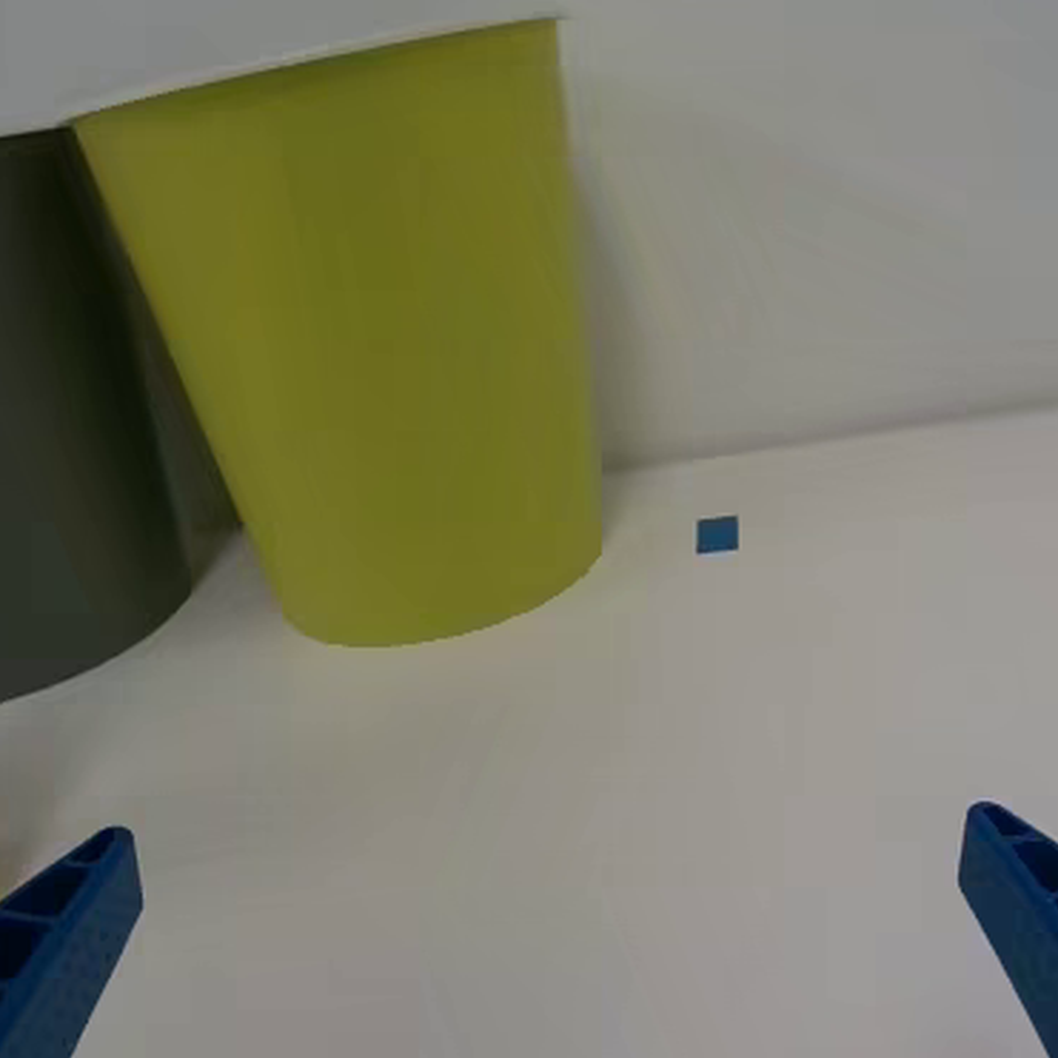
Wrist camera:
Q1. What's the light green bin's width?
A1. 0.166 m.

